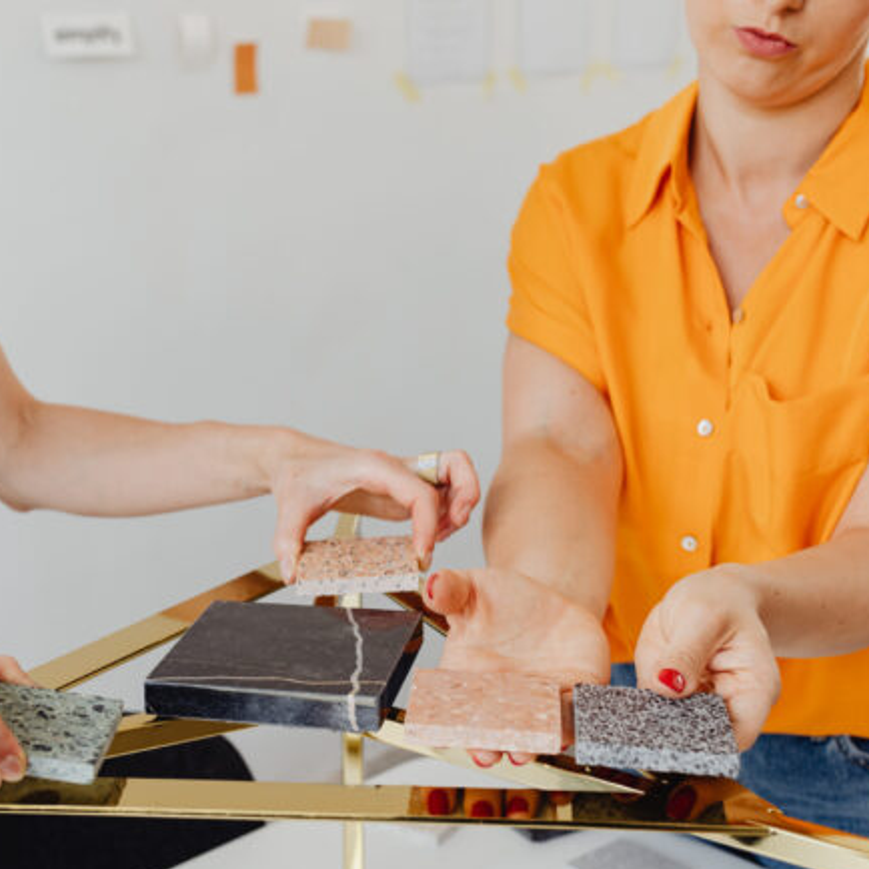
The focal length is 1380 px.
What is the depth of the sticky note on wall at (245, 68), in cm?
258.4
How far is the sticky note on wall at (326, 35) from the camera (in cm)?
266.2
